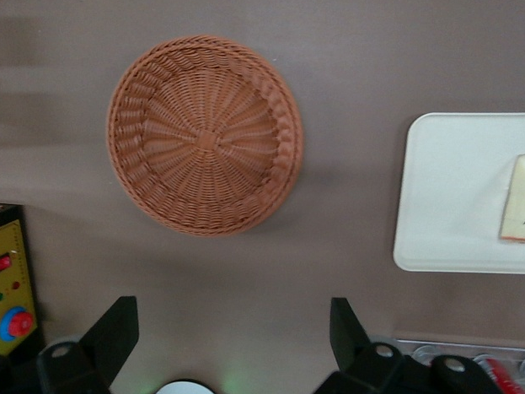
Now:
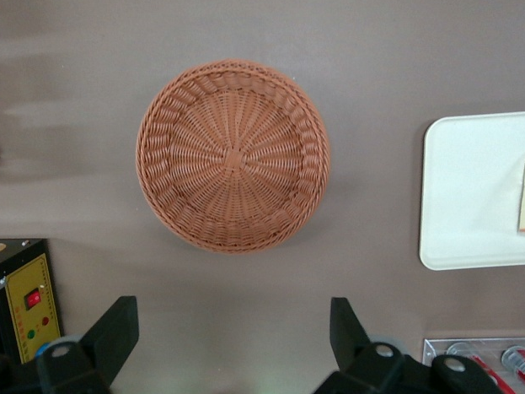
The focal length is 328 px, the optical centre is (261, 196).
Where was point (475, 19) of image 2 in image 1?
[473, 8]
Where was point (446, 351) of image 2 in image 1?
[413, 353]
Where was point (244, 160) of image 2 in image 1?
[217, 142]
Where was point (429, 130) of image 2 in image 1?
[413, 124]
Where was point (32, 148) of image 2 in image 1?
[9, 113]
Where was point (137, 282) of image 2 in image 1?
[109, 255]
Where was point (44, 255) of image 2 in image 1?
[17, 221]
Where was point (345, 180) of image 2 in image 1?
[321, 170]
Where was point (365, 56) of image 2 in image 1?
[351, 40]
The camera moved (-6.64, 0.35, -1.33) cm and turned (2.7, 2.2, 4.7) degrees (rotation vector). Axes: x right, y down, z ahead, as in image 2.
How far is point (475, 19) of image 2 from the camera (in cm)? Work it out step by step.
Match in image 1: (473, 8)
Lens distortion: small
With the camera's turn undone = (473, 8) rotated by (-2.7, -2.2, -4.7) degrees = (436, 17)
Shift in x = 436 − 475 = -39 px
Pixels from centre = 436 − 261 = 175 px
Depth = (focal length × move right − pixels from centre × move ahead) ÷ shift = (328 × (-6.64) − 175 × (-1.33)) ÷ (-39) = (-2177.92 − (-232.75)) ÷ (-39) = -1945.17 ÷ (-39) = 49.9 cm
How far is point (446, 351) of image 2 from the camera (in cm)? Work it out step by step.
Match in image 1: (413, 353)
Lens distortion: small
With the camera's turn undone = (413, 353) rotated by (-2.7, -2.2, -4.7) degrees = (414, 357)
Shift in x = 414 − 446 = -32 px
Pixels from centre = 414 − 261 = 153 px
Depth = (focal length × move right − pixels from centre × move ahead) ÷ shift = (328 × (-6.64) − 153 × (-1.33)) ÷ (-32) = (-2177.92 − (-203.49)) ÷ (-32) = -1974.43 ÷ (-32) = 61.7 cm
